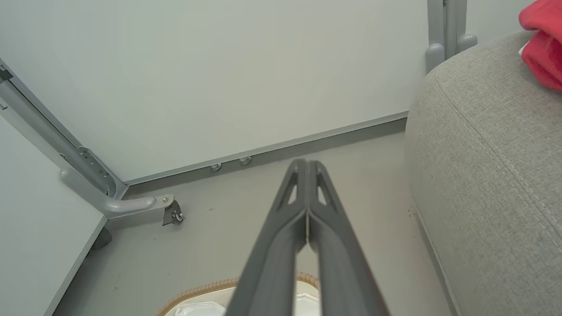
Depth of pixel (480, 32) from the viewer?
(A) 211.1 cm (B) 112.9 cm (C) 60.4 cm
(C) 60.4 cm
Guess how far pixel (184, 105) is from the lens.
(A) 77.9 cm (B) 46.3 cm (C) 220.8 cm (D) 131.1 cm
(A) 77.9 cm
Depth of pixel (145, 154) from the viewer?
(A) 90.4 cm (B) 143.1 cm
(A) 90.4 cm
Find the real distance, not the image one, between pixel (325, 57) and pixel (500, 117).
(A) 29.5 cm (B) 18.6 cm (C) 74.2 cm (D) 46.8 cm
(D) 46.8 cm
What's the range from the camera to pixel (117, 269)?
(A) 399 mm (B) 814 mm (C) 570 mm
(B) 814 mm
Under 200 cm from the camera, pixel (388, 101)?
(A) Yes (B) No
(A) Yes
